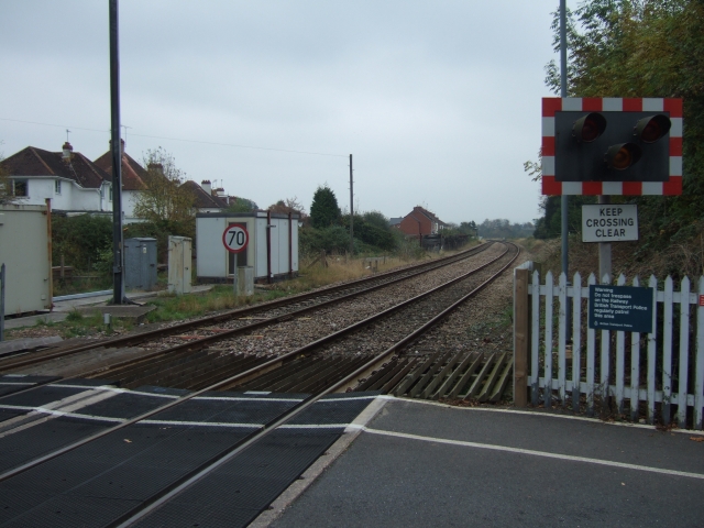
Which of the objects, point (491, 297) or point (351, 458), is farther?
point (491, 297)

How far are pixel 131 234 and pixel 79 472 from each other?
25.6 meters

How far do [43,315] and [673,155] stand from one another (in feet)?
41.3

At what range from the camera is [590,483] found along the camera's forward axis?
13.4ft

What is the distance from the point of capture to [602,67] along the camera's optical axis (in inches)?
486

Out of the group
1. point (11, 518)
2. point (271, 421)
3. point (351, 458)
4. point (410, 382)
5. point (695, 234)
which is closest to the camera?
point (11, 518)

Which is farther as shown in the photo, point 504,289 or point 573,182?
point 504,289

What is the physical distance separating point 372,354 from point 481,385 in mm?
2910

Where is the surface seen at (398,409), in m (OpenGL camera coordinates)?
(0.43, -1.34, -5.74)

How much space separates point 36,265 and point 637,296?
1201 centimetres

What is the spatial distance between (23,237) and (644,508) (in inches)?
498

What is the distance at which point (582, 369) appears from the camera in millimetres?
7133

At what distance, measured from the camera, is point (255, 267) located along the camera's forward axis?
21.4 meters

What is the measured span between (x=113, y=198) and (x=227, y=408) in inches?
383

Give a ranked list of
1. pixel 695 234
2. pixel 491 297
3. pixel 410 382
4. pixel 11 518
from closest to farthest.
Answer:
1. pixel 11 518
2. pixel 410 382
3. pixel 695 234
4. pixel 491 297

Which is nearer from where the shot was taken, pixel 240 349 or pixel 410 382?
pixel 410 382

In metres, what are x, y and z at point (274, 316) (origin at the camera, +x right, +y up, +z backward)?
(-1.75, -1.18, -14.09)

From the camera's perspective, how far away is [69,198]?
48.4 metres

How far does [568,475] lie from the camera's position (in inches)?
166

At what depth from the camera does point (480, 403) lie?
6.05 m

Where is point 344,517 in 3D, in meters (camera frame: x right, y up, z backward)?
(-0.04, -1.46, -3.61)

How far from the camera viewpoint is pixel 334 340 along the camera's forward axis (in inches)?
428

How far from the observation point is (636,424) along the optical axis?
532cm
